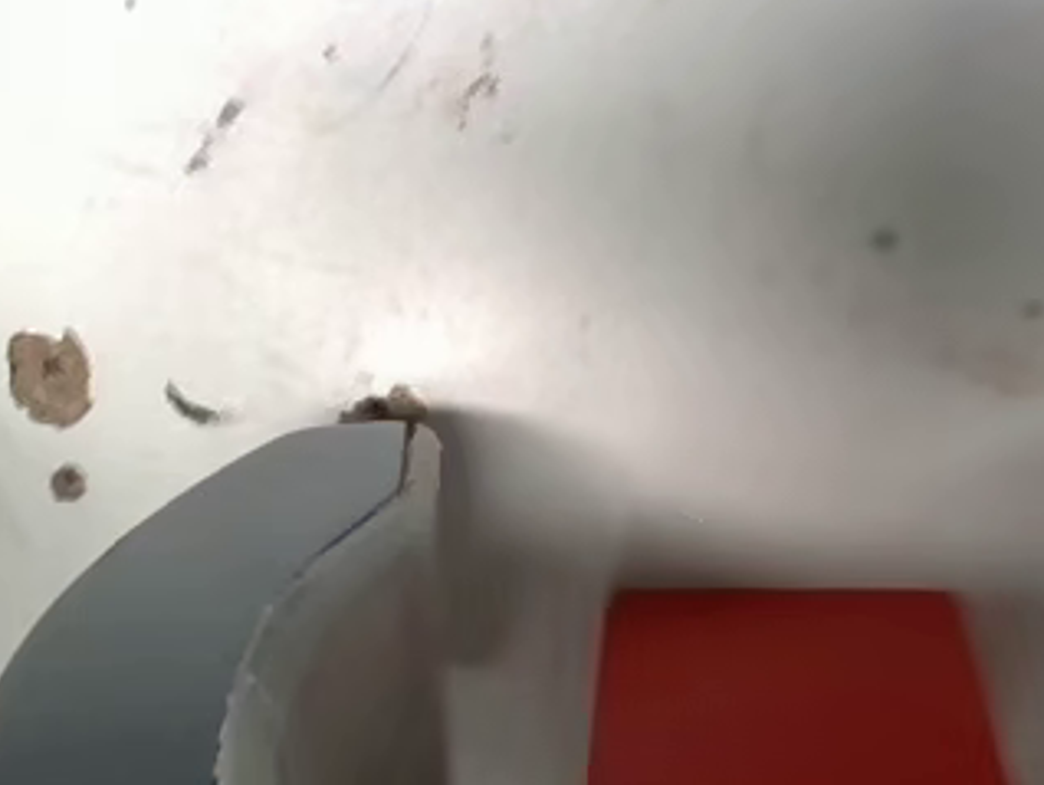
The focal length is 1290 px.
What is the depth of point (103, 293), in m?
0.14
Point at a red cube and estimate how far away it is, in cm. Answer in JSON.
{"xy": [799, 757], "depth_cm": 12.3}
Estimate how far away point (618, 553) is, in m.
0.15
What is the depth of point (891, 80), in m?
0.12
